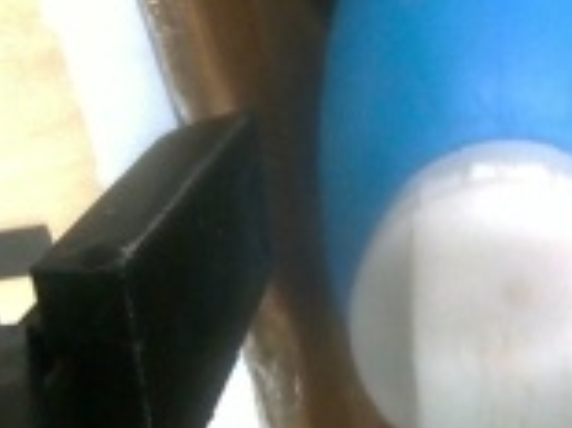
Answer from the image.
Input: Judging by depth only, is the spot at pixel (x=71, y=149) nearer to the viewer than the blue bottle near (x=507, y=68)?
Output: nope
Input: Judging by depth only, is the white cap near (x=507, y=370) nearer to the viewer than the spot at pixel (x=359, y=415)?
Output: yep
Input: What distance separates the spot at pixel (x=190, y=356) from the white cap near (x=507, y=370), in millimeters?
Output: The actual distance between the spot at pixel (x=190, y=356) and the white cap near (x=507, y=370) is close to 30 millimeters.
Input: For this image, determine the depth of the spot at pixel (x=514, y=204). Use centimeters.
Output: Along the camera's viewing axis, the spot at pixel (x=514, y=204) is 7.3 centimeters out.
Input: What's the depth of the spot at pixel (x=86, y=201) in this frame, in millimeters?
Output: The spot at pixel (x=86, y=201) lies at roughly 342 millimeters from the camera.
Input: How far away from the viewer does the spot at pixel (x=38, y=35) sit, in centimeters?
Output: The depth of the spot at pixel (x=38, y=35) is 31.5 centimeters.
